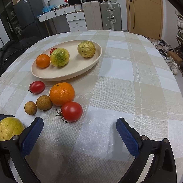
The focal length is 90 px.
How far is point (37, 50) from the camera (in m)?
0.42
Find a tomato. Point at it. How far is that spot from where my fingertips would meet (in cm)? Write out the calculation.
Where the fingertips would meet: pixel (80, 118), depth ≈ 12.9 cm
Tomato: pixel (71, 111), depth ≈ 12.7 cm
Forward = object depth − fingertip depth = 12.7 − 12.9 = -0.2 cm
Right of the fingertips ≈ -1.2 cm
Down from the fingertips ≈ -1.2 cm
Total distance = √(forward² + right² + down²) = √((-0.2)² + (-1.2)² + (-1.2)²) = 1.7 cm
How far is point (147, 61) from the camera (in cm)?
20.8
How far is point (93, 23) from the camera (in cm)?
139.8
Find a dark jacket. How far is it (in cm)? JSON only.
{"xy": [6, 57], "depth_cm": 57.1}
